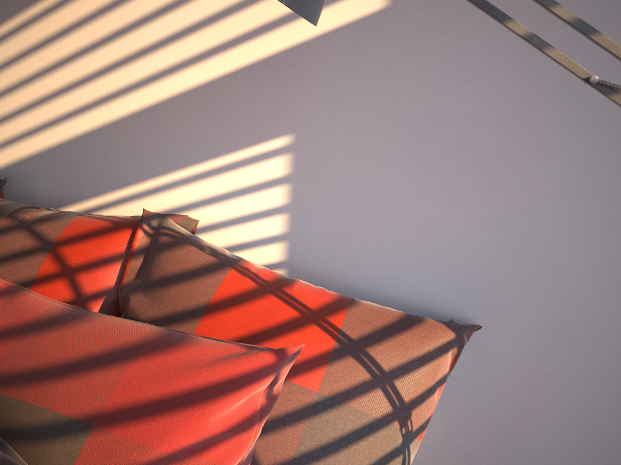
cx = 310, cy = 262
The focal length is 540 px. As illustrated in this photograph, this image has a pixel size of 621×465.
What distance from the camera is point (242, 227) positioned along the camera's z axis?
53.0 inches

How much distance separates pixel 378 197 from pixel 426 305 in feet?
0.87

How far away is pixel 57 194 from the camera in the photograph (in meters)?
1.58

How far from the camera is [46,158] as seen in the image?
61.5 inches

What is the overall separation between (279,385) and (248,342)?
0.51 ft

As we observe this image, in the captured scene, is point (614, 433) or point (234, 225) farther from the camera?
point (234, 225)

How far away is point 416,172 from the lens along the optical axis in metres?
1.13

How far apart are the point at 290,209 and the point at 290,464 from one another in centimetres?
60

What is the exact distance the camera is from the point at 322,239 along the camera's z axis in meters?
1.26

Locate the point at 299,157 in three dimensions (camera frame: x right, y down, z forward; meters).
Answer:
(-0.03, -0.24, 1.23)

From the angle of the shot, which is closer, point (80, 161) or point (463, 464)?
point (463, 464)

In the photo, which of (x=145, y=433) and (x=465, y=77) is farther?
(x=465, y=77)

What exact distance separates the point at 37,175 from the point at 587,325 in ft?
4.95

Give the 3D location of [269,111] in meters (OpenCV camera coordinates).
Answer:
(-0.09, -0.35, 1.24)

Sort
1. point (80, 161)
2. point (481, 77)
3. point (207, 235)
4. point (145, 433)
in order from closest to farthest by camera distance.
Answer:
point (145, 433) → point (481, 77) → point (207, 235) → point (80, 161)

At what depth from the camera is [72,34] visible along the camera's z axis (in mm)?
1409

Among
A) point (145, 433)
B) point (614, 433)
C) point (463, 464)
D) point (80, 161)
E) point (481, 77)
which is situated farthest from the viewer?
point (80, 161)

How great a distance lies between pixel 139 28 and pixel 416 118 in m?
0.73

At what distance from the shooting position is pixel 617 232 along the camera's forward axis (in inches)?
39.7

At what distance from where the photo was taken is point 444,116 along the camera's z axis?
1081 mm

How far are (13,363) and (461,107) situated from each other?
3.13 feet

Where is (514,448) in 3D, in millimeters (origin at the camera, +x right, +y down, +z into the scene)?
(457, 420, 1203)

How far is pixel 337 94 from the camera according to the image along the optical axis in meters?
1.16
